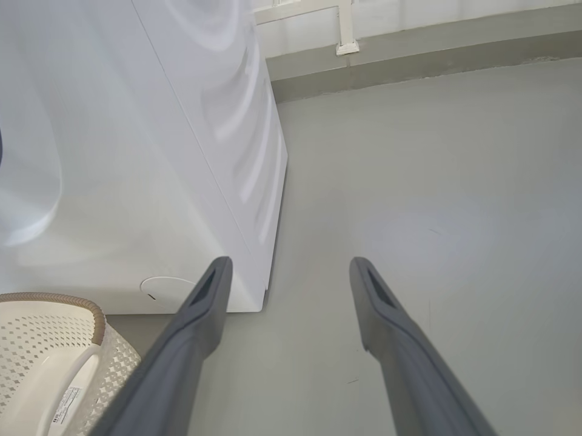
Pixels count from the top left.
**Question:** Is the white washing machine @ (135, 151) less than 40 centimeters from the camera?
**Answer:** yes

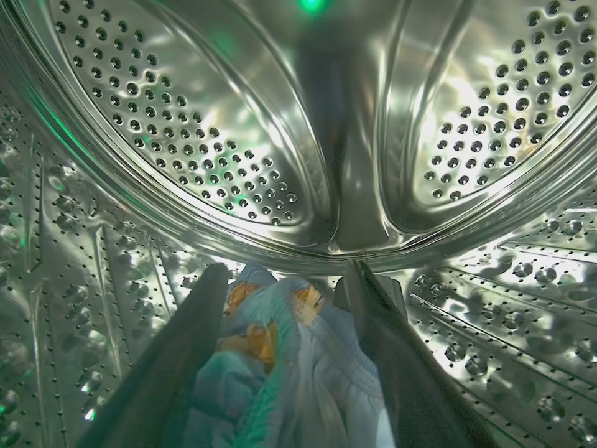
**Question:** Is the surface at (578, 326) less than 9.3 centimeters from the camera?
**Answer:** no

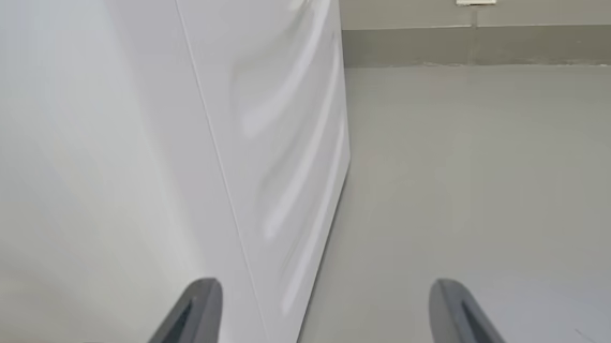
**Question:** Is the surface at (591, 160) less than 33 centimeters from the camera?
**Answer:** no

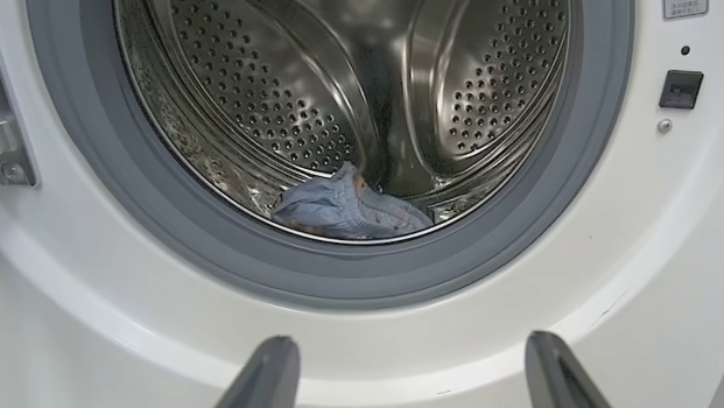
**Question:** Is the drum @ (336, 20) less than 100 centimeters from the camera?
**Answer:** yes

